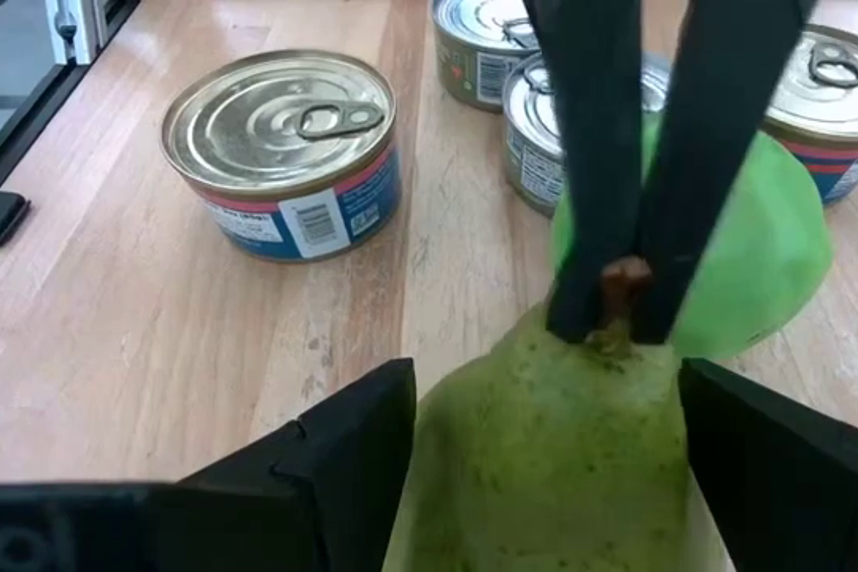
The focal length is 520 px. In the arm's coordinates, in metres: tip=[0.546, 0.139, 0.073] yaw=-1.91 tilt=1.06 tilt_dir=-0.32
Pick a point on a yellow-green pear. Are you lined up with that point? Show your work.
Yellow-green pear: at (537, 461)
Going straight down, the gripper lands at: (542, 373)
Offset right in the picture: about -0.002 m
Offset up in the picture: about -0.024 m
Picture right, in the arm's axes = (cos(yaw), sin(yaw)) = (cos(-1.91), sin(-1.91)) = (-0.333, -0.943)
Picture up, in the arm's axes = (-sin(yaw), cos(yaw)) = (0.943, -0.333)
Move = offset right * picture right + offset up * picture up = -0.002 * (-0.333, -0.943) + (-0.024) * (0.943, -0.333) = (-0.022, 0.010) m
Goal = tip + move = (0.546, 0.139) + (-0.022, 0.010) = (0.524, 0.149) m
Distance to move = sqrt((-0.022)^2 + 0.010^2) = 0.024 m
Lined up (within 0.02 m)? 0.024 >= 0.02, so no
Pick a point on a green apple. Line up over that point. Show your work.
Green apple: at (763, 239)
Going straight down, the gripper lands at: (542, 373)
Offset right in the picture: about 0.059 m
Offset up in the picture: about 0.038 m
Picture right, in the arm's axes = (cos(yaw), sin(yaw)) = (cos(-1.91), sin(-1.91)) = (-0.333, -0.943)
Picture up, in the arm's axes = (-sin(yaw), cos(yaw)) = (0.943, -0.333)
Move = offset right * picture right + offset up * picture up = 0.059 * (-0.333, -0.943) + 0.038 * (0.943, -0.333) = (0.016, -0.068) m
Goal = tip + move = (0.546, 0.139) + (0.016, -0.068) = (0.562, 0.071) m
Distance to move = sqrt(0.016^2 + (-0.068)^2) = 0.070 m
Lined up before the move (within 0.02 m)? 0.070 >= 0.02, so no
